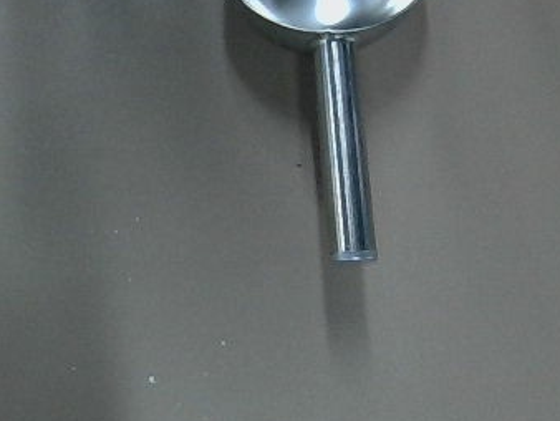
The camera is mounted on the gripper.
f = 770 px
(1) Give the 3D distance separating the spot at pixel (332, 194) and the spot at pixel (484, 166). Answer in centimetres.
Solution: Roughly 9.3 centimetres in a straight line.
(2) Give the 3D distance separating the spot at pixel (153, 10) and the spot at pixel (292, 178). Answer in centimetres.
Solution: Roughly 10.4 centimetres in a straight line.
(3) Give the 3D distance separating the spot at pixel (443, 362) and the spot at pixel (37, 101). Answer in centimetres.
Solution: Roughly 22.5 centimetres in a straight line.
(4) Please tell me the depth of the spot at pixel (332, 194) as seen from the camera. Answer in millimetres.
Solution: I'd estimate 317 millimetres.
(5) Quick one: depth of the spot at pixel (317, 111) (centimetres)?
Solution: The camera is 36.7 centimetres from the spot at pixel (317, 111).
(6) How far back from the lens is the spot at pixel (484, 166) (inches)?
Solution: Roughly 14.7 inches from the viewpoint.
